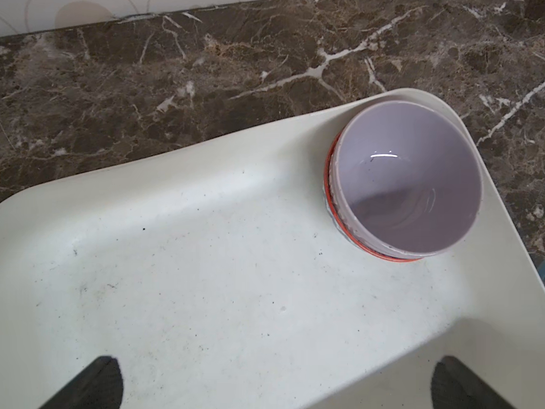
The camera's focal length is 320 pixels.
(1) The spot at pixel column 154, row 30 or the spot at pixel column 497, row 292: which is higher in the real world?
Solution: the spot at pixel column 497, row 292
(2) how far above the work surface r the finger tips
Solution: 17.9 cm
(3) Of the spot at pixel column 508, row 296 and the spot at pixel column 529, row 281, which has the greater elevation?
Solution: the spot at pixel column 529, row 281
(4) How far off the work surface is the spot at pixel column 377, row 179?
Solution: 3.8 cm
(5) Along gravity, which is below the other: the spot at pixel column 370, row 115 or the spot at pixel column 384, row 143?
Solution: the spot at pixel column 384, row 143
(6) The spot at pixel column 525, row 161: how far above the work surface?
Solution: 0.0 cm
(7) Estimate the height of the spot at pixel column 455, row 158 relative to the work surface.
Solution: 8.0 cm
